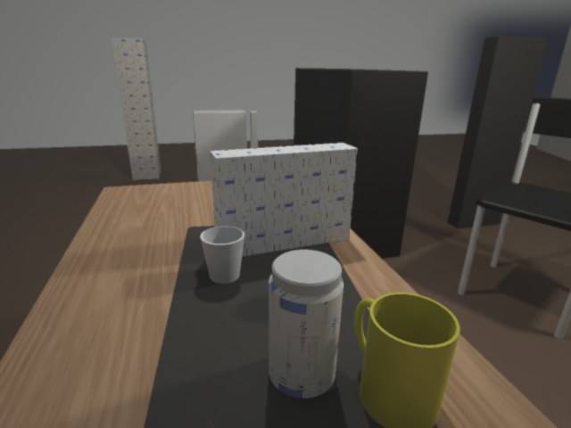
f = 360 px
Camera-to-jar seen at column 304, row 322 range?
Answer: 35.9 cm.
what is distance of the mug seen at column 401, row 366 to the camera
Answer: 34.0 cm.
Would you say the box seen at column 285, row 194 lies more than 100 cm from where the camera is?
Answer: No.
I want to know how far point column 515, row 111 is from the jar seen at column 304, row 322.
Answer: 231.7 cm.
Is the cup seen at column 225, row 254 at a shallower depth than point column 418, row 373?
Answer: No.
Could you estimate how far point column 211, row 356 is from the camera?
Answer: 46.1 cm.
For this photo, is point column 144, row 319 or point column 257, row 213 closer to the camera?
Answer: Point column 144, row 319.
